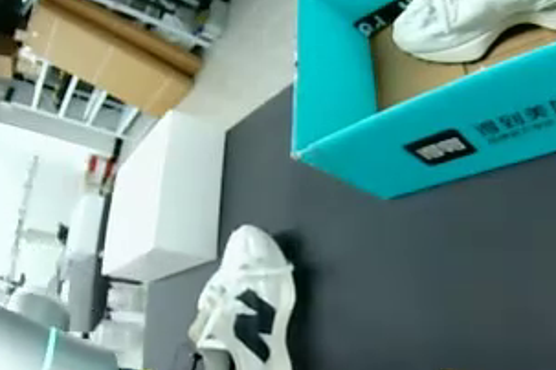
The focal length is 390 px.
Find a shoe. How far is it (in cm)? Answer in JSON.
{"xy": [246, 301], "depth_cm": 51.2}
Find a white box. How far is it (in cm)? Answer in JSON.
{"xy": [164, 206], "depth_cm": 70.5}
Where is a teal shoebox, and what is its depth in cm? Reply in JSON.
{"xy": [404, 141], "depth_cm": 33.7}
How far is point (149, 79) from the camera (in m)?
3.222
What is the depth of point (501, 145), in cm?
32.4
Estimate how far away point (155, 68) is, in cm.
308.3
